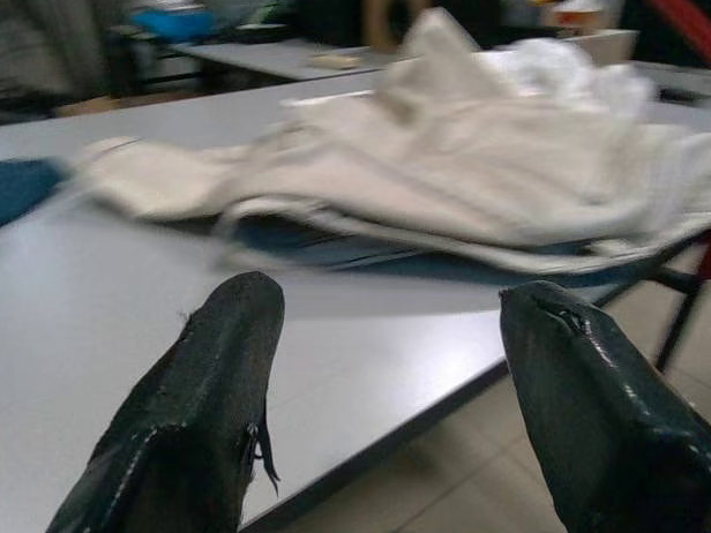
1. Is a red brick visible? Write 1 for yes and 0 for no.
0
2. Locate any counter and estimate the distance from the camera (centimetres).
(363, 346), 23.0 centimeters
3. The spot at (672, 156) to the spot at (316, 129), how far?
That's roughly 27.0 centimeters.
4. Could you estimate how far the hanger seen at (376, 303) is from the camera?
I don't see any hanger in this image.
